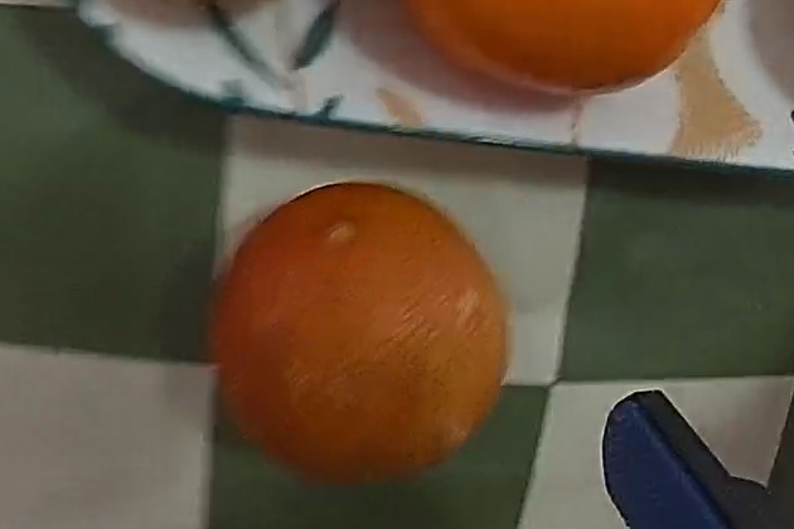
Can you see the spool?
no
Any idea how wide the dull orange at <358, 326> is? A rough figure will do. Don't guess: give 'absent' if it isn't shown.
My estimate is 5 centimetres.
